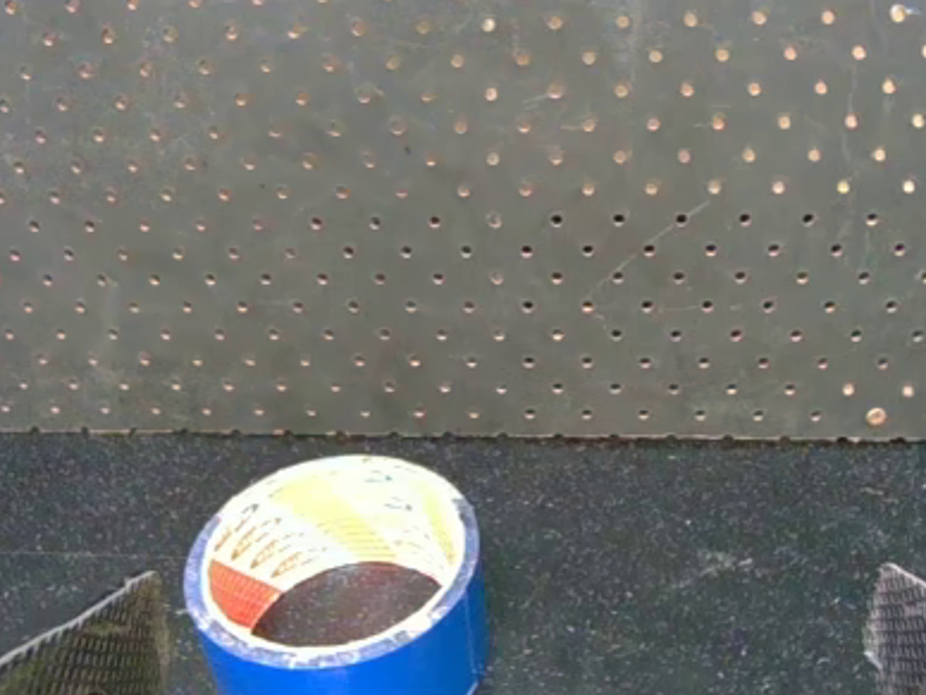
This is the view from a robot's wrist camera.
**Question:** To get my fingers lined up with the pegboard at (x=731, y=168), which way and how far do I move sideways? Roughly is fine. Say it as you would aloud.
**Answer:** eight centimetres to the right

